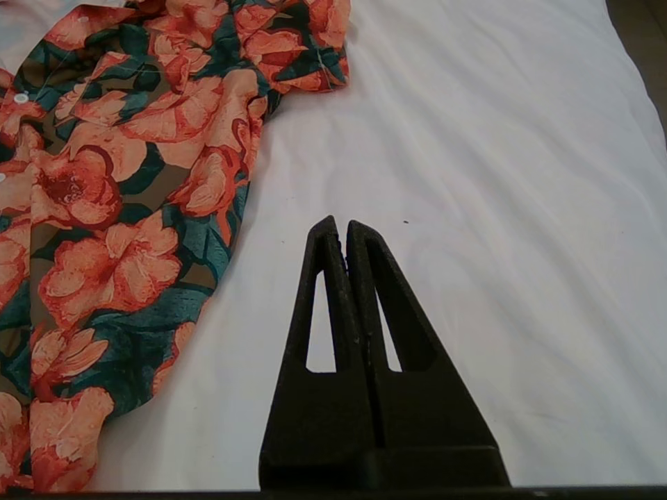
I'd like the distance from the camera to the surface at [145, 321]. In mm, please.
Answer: The camera is 273 mm from the surface at [145, 321].
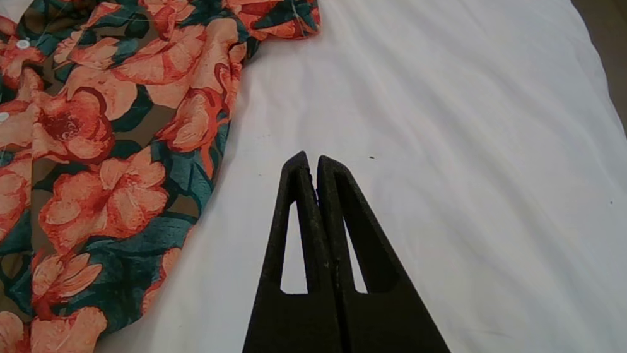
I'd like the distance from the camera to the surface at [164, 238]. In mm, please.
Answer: The camera is 281 mm from the surface at [164, 238].
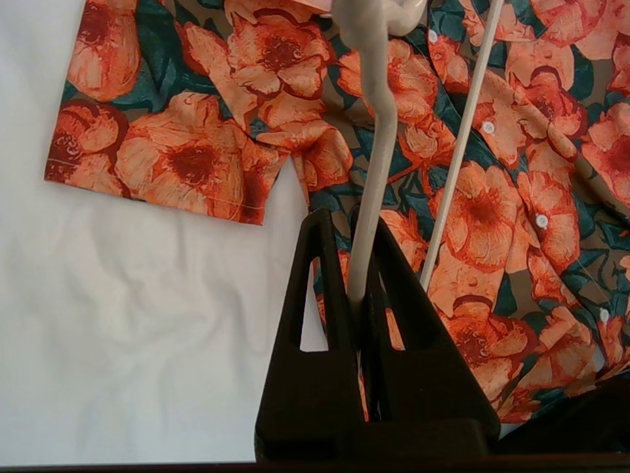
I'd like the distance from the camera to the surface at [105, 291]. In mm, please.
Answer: The camera is 326 mm from the surface at [105, 291].
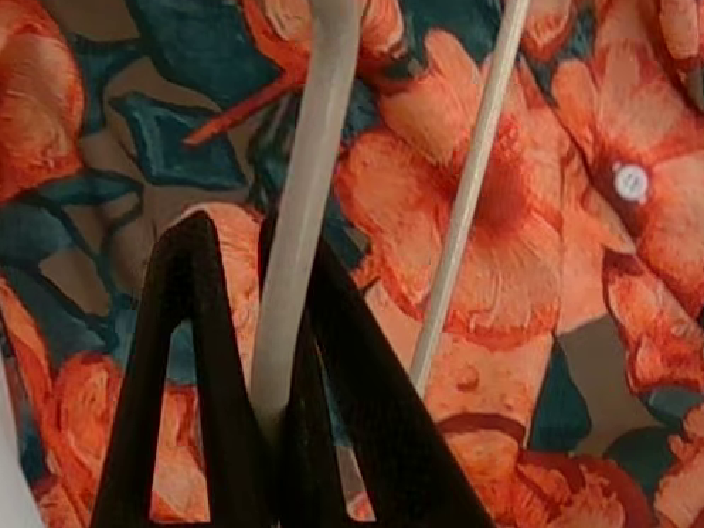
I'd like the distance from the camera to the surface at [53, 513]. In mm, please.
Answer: The camera is 260 mm from the surface at [53, 513].
